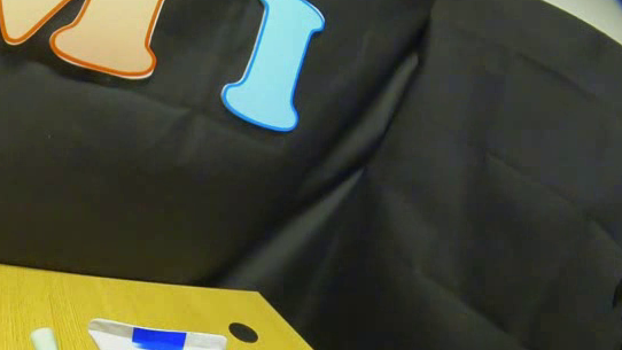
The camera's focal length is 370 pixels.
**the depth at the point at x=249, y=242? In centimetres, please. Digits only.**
70.8

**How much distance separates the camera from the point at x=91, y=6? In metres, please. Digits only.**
0.370

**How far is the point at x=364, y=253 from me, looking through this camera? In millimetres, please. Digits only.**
862

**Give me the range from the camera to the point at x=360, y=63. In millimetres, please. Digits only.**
759

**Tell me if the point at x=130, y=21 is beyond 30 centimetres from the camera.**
yes

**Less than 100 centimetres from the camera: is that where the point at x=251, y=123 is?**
yes

